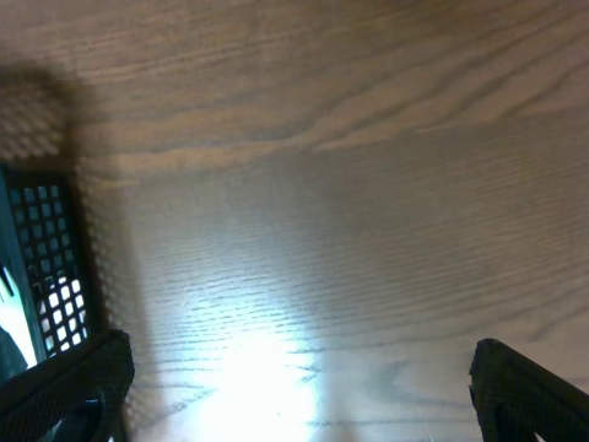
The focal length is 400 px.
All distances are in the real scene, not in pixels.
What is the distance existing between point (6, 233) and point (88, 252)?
0.304ft

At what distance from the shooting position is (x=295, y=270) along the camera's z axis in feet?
1.052

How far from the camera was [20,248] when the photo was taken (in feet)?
0.780

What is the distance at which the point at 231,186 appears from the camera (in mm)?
312

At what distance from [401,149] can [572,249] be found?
0.156 m

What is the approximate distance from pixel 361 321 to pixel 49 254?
0.237 meters

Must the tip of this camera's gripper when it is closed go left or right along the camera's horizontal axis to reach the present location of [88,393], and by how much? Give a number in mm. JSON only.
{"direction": "left", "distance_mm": 42}

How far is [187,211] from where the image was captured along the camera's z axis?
31.7 centimetres

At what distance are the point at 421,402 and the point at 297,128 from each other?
9.76 inches

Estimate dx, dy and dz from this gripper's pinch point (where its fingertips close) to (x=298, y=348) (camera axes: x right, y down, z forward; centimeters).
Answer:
(0.3, 7.1, 23.6)

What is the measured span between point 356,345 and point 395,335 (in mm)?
33

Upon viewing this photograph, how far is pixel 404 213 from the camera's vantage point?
0.309 meters

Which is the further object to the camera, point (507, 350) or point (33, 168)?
point (33, 168)

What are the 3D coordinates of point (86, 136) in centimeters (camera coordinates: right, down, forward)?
(-16.3, -6.6, 31.1)

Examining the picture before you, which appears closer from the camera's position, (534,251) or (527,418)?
(527,418)

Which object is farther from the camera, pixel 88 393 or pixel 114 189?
pixel 114 189

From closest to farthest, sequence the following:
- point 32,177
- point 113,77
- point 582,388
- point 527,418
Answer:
point 527,418 → point 32,177 → point 113,77 → point 582,388

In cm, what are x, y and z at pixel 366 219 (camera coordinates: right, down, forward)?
(5.6, -0.1, 31.1)

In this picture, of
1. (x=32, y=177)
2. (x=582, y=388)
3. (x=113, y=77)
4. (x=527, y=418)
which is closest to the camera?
(x=527, y=418)

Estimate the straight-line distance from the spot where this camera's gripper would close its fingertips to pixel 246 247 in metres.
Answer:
0.228

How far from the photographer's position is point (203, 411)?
345mm

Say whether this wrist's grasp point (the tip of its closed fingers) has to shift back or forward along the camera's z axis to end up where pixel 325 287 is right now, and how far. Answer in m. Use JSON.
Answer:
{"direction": "forward", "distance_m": 0.227}

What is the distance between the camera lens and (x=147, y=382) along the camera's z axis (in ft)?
1.126

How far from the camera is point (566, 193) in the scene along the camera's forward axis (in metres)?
0.300

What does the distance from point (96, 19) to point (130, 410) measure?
12.66 inches

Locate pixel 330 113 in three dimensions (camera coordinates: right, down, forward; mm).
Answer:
(27, -81, 299)

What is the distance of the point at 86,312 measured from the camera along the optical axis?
0.317m
